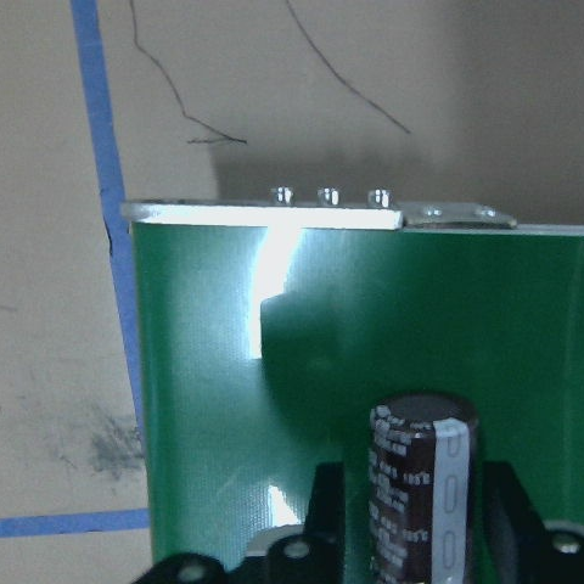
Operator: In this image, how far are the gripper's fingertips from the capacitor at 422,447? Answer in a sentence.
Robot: Measured from the fingertips, the capacitor at 422,447 is 0.9 inches away.
